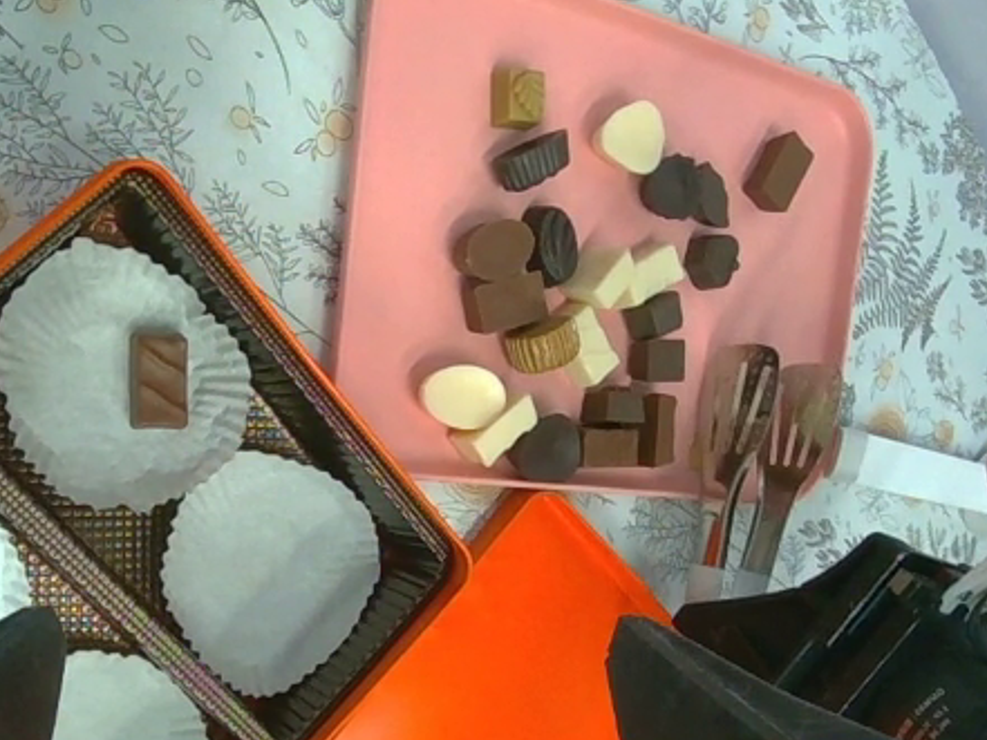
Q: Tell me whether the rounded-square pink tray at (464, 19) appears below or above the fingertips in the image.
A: Above
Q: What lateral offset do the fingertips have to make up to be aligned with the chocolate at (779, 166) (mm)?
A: Right: 217 mm
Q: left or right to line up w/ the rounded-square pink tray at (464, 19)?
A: Right
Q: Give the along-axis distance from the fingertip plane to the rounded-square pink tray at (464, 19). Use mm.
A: Approx. 342 mm
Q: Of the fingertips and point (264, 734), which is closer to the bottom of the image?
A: Point (264, 734)
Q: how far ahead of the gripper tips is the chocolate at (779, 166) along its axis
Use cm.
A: Approx. 36.4 cm
